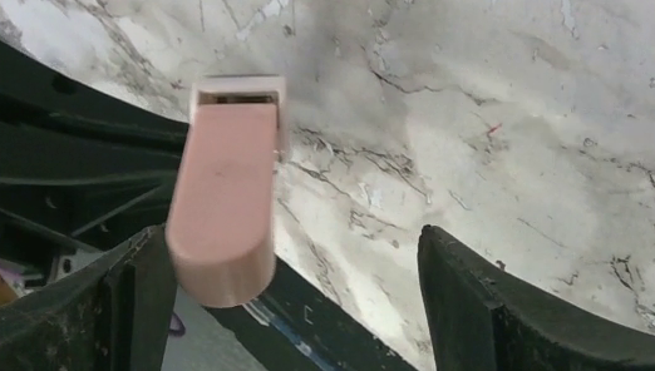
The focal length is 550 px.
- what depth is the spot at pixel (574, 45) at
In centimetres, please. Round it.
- approximately 16 centimetres
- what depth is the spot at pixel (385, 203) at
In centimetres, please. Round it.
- approximately 25 centimetres
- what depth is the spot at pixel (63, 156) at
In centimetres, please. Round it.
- approximately 18 centimetres
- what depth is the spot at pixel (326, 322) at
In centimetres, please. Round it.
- approximately 33 centimetres
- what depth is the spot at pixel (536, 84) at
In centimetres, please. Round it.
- approximately 18 centimetres
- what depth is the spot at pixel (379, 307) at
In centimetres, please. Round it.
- approximately 29 centimetres
